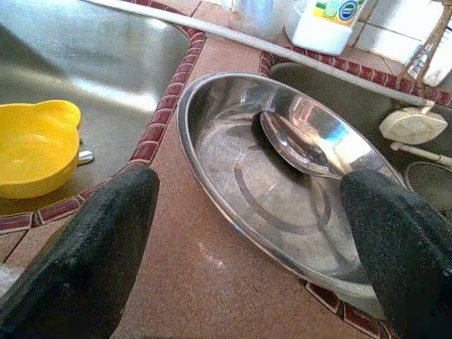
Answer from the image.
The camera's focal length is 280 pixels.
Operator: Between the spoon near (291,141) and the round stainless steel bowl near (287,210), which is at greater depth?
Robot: spoon
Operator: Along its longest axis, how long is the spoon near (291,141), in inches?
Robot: 2.6
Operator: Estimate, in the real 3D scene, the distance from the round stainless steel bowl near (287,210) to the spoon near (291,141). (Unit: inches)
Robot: 2.1
